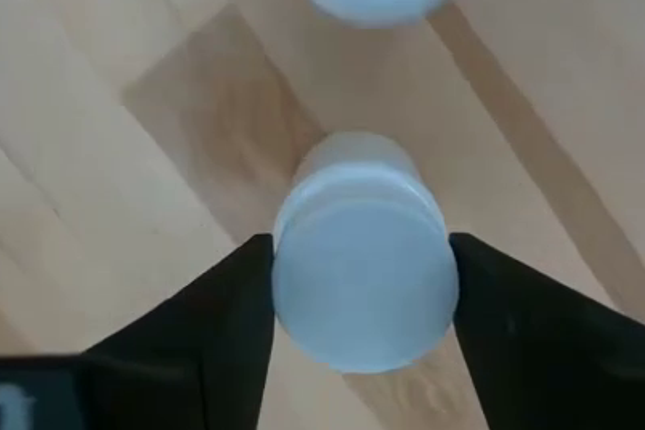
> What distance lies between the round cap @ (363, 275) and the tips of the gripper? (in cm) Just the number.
1.4
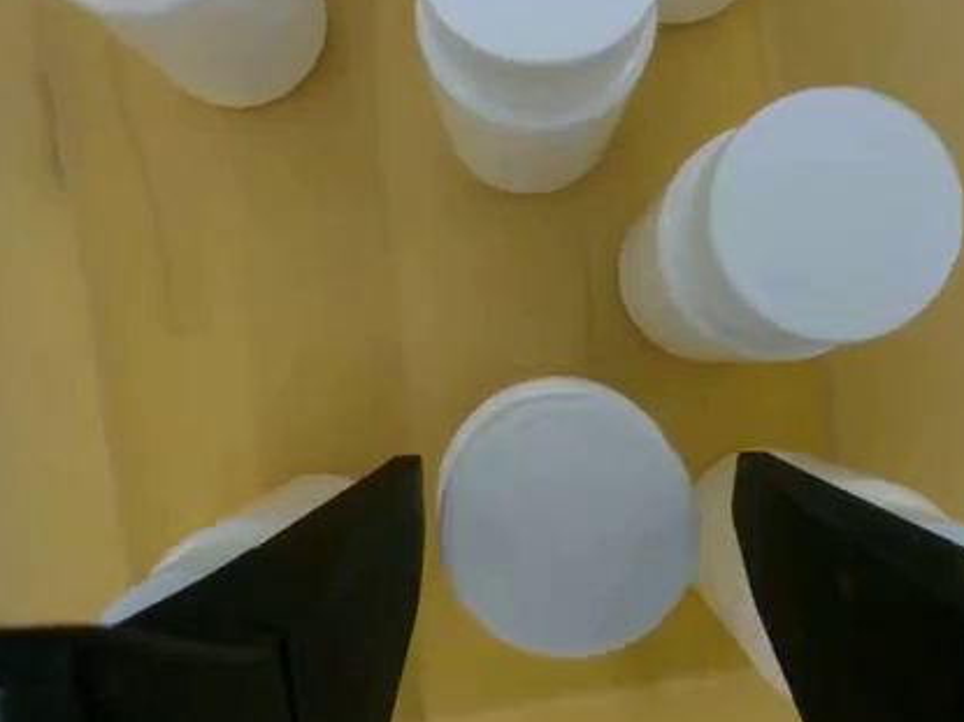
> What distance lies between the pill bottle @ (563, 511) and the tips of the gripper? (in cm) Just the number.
0.9
